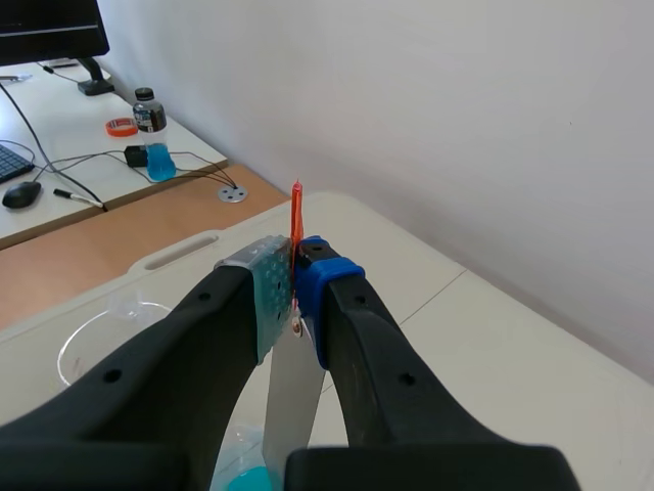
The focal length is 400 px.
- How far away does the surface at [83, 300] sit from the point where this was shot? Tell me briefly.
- Roughly 45.3 cm.
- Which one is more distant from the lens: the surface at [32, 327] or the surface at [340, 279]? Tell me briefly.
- The surface at [32, 327], by depth.
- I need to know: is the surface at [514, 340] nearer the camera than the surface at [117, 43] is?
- Yes.
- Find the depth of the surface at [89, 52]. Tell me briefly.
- Estimated at 120.9 cm.
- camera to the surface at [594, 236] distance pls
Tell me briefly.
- Estimated at 54.4 cm.
